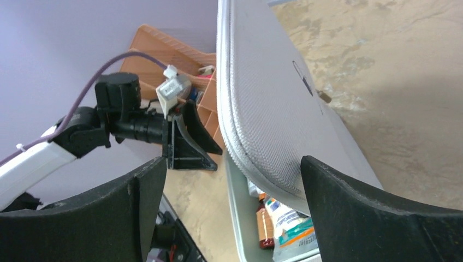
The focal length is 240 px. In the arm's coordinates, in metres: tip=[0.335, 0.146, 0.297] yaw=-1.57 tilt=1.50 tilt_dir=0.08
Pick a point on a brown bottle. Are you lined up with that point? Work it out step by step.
Brown bottle: pixel (264, 220)
Going straight down, the gripper lands at: (395, 224)
Gap right in the picture ≈ -0.181 m
Gap up in the picture ≈ 0.026 m
Picture right, in the arm's axes = (cos(yaw), sin(yaw)) = (cos(-1.57), sin(-1.57)) = (0.001, -1.000)
Picture up, in the arm's axes = (-sin(yaw), cos(yaw)) = (1.000, 0.001)
Move = gap right × picture right + gap up × picture up = -0.181 × (0.001, -1.000) + 0.026 × (1.000, 0.001) = (0.026, 0.181) m
Goal = tip + move = (0.335, 0.146) + (0.026, 0.181) = (0.361, 0.327) m
Distance to move = √(0.026² + 0.181²) = 0.183 m
Lined up (within 0.02 m)? 0.183 ≥ 0.02, so no
